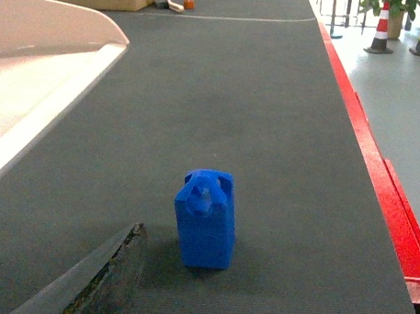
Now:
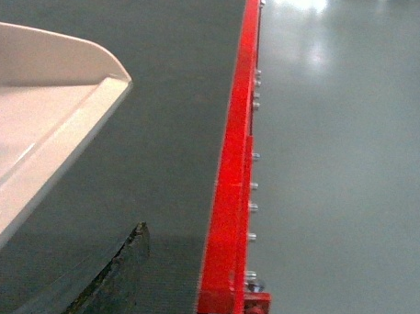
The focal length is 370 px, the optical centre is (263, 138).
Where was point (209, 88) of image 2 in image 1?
[321, 119]
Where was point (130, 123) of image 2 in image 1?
[268, 144]
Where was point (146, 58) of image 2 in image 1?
[256, 96]
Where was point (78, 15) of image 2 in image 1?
[183, 64]
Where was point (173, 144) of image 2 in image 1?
[312, 161]
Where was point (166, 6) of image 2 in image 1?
[255, 57]
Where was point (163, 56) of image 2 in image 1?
[269, 95]
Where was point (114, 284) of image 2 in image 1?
on the gripper
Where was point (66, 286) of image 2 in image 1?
on the gripper
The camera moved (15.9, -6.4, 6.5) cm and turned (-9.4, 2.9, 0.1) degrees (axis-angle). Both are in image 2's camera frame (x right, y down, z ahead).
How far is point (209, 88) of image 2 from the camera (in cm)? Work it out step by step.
Match in image 1: (321, 119)
Lens distortion: small
Without the rotation = (321, 119) rotated by (9.4, -2.9, -0.1) degrees = (303, 57)
Disparity in x = 303 − 209 = 94 px
Pixels from centre = 303 − 263 = 40 px
Depth = (focal length × move right − pixels from centre × move ahead) ÷ disparity = (370 × 15.9 − 40 × 6.5) ÷ 94 = (5883 − 260) ÷ 94 = 5623 ÷ 94 = 59.8 cm
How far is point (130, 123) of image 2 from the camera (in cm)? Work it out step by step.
Match in image 1: (268, 144)
Lens distortion: small
Without the rotation = (268, 144) rotated by (9.4, -2.9, -0.1) degrees = (249, 83)
Disparity in x = 249 − 130 = 119 px
Pixels from centre = 249 − 263 = -14 px
Depth = (focal length × move right − pixels from centre × move ahead) ÷ disparity = (370 × 15.9 − (-14) × 6.5) ÷ 119 = (5883 − (-91)) ÷ 119 = 5974 ÷ 119 = 50.2 cm
